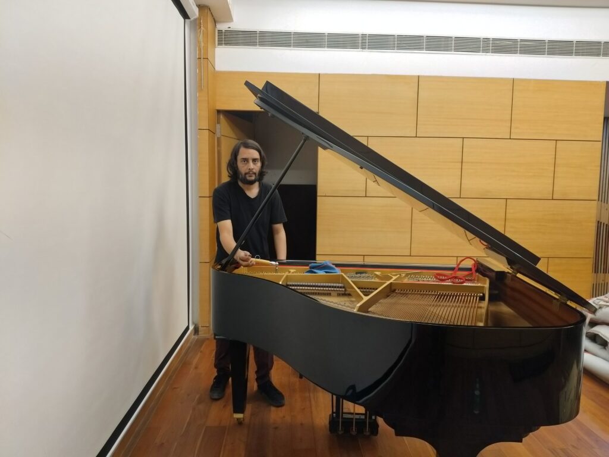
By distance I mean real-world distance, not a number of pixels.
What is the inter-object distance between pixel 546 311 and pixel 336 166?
84.7 inches

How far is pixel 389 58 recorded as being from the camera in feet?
10.9

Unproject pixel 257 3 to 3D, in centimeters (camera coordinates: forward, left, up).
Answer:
(326, 39, 186)

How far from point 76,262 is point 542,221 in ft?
11.3

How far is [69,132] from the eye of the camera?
4.47ft

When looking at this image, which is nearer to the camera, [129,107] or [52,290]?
[52,290]

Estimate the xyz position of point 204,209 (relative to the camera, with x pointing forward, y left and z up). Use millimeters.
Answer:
(3133, 791, 149)

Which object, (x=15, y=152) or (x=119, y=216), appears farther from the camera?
(x=119, y=216)

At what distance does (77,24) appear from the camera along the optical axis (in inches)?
54.4

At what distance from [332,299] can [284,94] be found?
2.92 feet

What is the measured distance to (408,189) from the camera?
126 cm

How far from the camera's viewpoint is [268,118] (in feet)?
13.2

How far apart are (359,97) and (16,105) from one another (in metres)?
2.60

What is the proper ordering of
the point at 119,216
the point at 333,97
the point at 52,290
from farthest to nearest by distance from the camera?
the point at 333,97
the point at 119,216
the point at 52,290

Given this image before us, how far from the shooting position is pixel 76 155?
141cm

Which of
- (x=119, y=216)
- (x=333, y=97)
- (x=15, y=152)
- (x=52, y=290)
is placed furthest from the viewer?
(x=333, y=97)

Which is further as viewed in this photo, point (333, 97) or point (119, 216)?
point (333, 97)

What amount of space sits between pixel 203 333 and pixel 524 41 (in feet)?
12.0

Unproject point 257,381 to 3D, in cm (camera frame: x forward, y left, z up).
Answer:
(240, 28, -93)

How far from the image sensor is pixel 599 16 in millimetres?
3344

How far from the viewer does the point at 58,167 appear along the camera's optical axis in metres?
1.30

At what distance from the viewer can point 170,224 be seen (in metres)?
2.59

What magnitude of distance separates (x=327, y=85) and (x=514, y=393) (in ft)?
8.95
